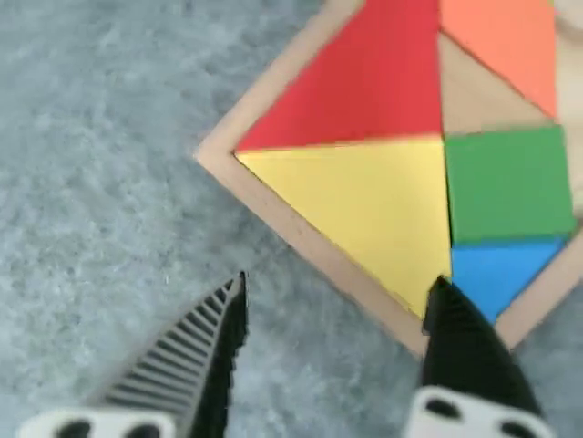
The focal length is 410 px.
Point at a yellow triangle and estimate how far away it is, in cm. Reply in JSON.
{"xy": [373, 195], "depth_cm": 12.6}
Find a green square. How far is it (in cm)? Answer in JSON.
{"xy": [506, 177], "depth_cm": 11.9}
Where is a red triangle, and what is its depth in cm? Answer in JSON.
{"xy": [369, 86], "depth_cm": 12.5}
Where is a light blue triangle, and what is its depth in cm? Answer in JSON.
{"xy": [493, 273], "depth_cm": 12.2}
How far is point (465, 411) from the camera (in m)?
0.071
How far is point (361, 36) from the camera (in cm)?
12.4
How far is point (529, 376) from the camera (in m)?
0.129
